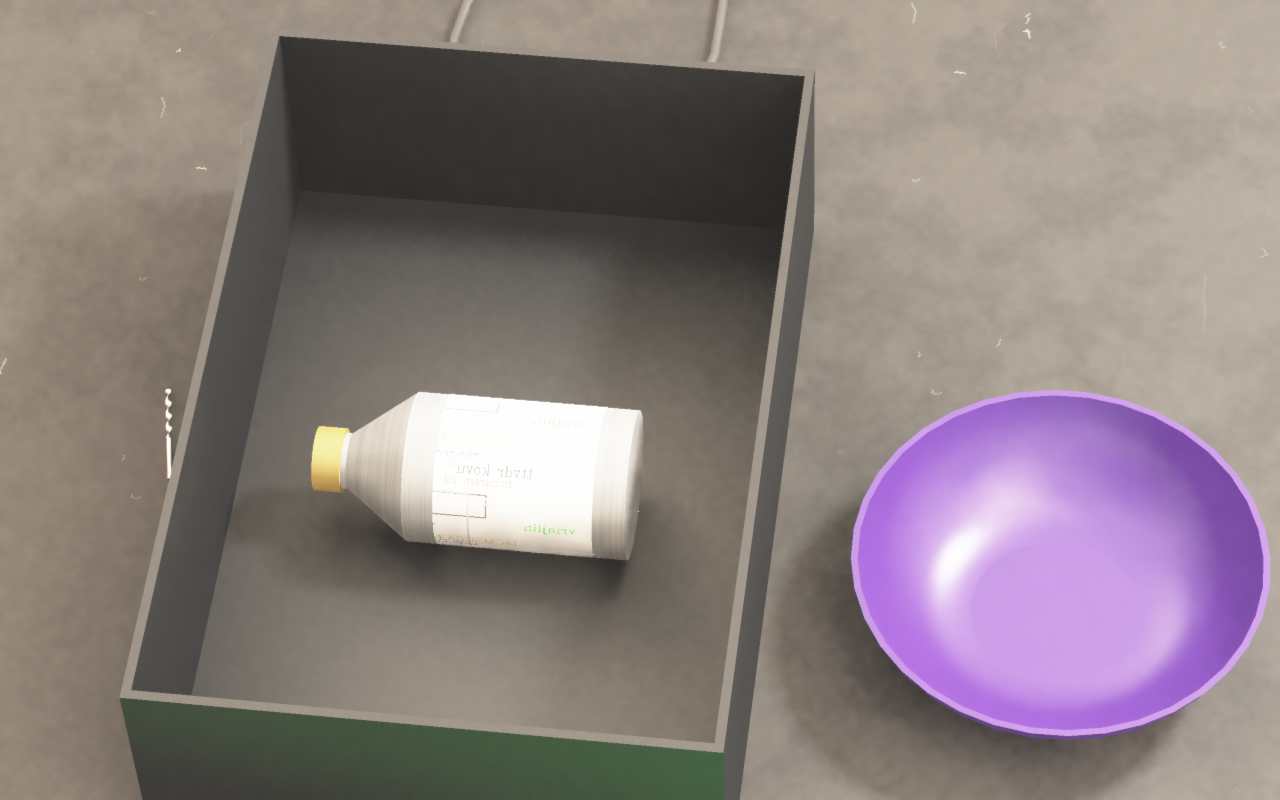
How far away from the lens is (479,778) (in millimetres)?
1950

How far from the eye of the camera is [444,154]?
7.250 ft

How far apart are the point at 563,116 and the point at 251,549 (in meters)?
0.26

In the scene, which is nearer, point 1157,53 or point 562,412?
point 562,412

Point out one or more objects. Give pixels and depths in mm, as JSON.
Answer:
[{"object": "bowl", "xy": [1060, 564], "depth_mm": 2100}]

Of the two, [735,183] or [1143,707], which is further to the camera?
[735,183]

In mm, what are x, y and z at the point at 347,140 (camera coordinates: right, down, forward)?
(-143, -127, 2211)

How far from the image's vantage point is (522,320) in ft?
7.20

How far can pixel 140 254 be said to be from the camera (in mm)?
2230

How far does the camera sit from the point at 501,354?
218.3 centimetres

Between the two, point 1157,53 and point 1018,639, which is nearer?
point 1018,639

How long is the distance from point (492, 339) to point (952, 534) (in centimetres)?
25.0

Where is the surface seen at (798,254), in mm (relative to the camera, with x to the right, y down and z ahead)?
(75, -68, 2125)

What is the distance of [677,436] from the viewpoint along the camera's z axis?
7.057ft

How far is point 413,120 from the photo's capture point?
219.2cm

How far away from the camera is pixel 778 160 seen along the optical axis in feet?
7.16

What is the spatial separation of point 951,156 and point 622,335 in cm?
19.8

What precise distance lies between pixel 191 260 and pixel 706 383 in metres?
0.27
